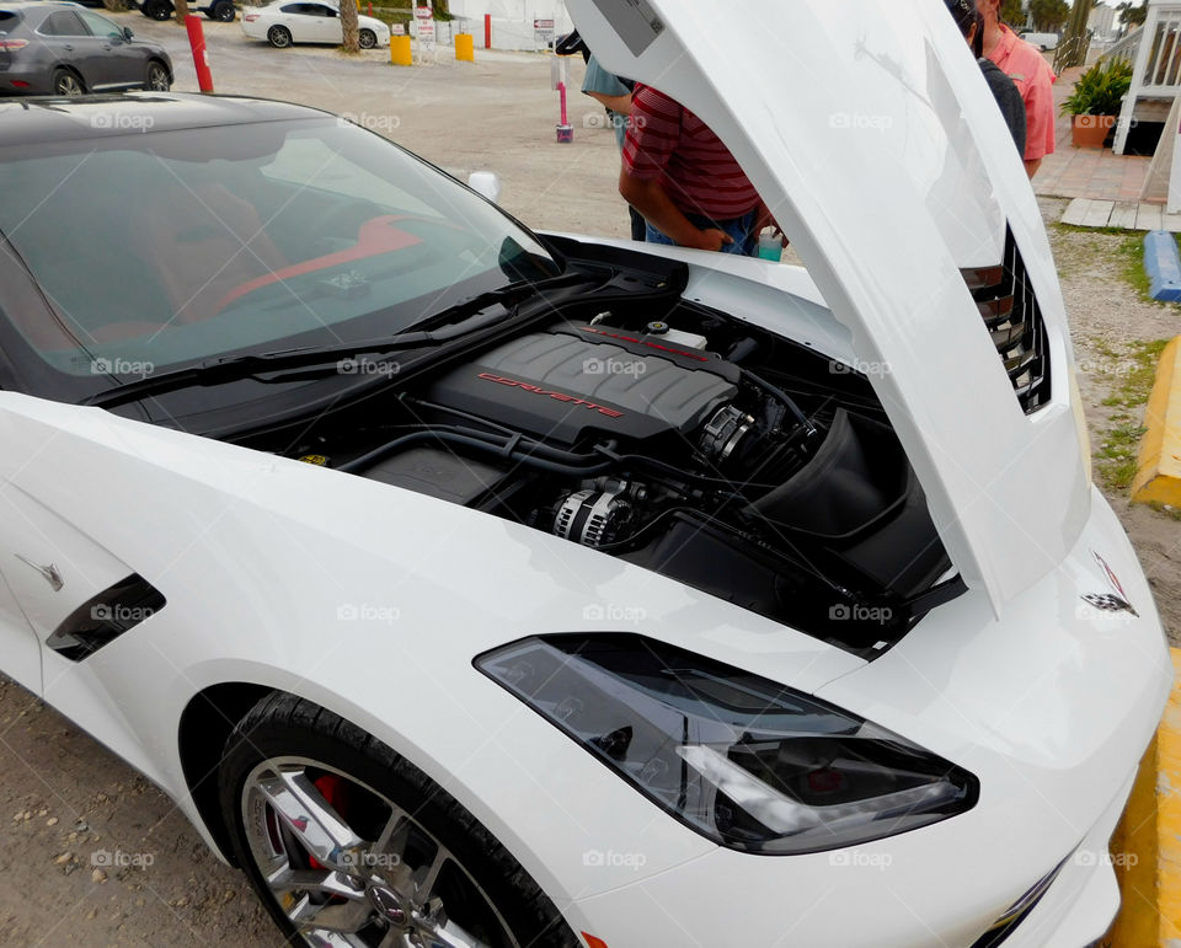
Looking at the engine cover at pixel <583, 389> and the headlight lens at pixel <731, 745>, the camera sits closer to the headlight lens.
